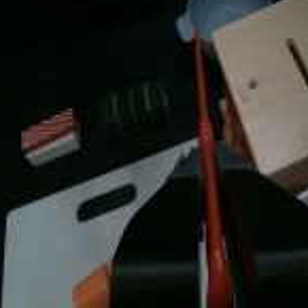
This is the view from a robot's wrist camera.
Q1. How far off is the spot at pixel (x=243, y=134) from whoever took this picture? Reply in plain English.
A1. The photo places the spot at pixel (x=243, y=134) at a depth of 33.0 cm.

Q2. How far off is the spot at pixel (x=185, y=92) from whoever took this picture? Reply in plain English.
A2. The photo places the spot at pixel (x=185, y=92) at a depth of 49.2 cm.

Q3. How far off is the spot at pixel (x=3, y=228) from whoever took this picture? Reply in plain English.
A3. The photo places the spot at pixel (x=3, y=228) at a depth of 48.1 cm.

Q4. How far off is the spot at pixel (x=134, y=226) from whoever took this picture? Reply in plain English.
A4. The photo places the spot at pixel (x=134, y=226) at a depth of 8.7 cm.

